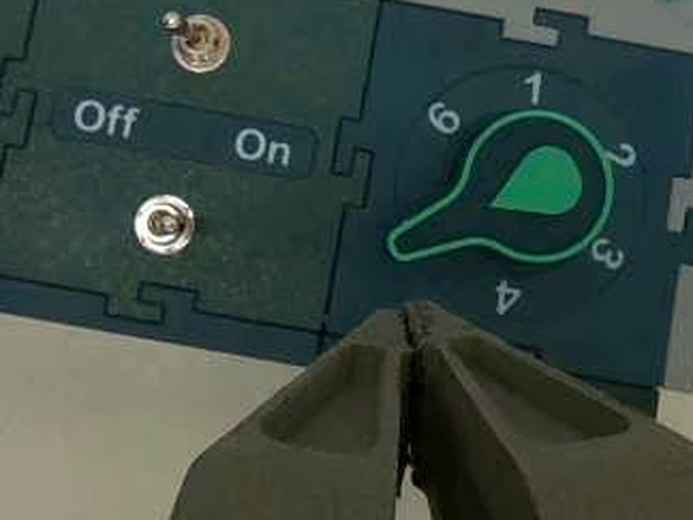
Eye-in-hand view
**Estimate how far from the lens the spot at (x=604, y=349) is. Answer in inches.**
approx. 10.4 inches

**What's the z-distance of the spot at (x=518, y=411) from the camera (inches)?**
approx. 3.9 inches

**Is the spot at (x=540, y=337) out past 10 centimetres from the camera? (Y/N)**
Y

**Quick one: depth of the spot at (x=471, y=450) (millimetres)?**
approx. 101 millimetres

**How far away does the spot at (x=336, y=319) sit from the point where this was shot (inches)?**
approx. 10.3 inches

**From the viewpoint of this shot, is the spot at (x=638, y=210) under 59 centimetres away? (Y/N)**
Y

